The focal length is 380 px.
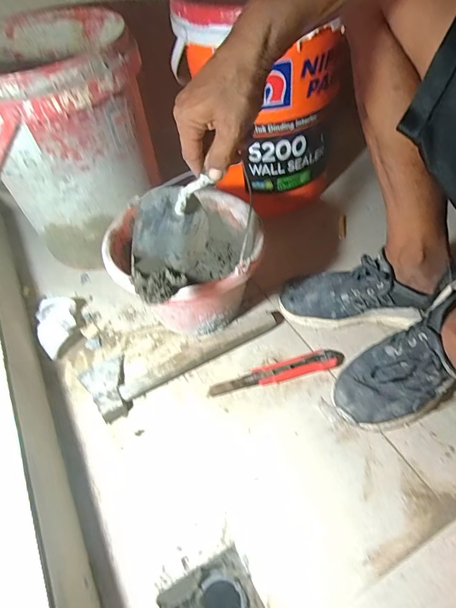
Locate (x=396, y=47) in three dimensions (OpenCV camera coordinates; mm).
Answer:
(188, -287, 423)

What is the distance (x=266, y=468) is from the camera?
514mm

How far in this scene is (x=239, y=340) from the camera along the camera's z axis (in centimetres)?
62.8

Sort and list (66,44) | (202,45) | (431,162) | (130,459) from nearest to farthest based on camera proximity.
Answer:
(431,162)
(130,459)
(202,45)
(66,44)

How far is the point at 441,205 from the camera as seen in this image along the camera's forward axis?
0.507 meters

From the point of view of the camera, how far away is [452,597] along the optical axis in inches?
12.42

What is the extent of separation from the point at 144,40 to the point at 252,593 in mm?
1054

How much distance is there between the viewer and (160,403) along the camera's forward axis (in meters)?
0.591

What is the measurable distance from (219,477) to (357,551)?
0.186m

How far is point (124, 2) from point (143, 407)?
794mm

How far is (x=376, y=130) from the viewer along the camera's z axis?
0.487 m

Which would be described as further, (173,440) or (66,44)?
(66,44)

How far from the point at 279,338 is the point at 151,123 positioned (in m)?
0.742

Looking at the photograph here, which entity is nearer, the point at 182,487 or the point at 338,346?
the point at 182,487

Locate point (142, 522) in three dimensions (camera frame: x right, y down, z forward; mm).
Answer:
(-108, 276, 487)

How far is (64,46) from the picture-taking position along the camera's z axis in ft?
2.406

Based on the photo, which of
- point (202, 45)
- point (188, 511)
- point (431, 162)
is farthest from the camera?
point (202, 45)

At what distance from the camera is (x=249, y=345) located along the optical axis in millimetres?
644

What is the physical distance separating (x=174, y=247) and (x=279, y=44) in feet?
0.761

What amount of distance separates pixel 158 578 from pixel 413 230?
0.541 meters

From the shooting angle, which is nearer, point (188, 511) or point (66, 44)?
point (188, 511)

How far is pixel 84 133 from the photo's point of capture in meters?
0.582

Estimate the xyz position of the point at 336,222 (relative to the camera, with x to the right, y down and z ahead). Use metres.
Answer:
(0.229, -0.172, 0.801)
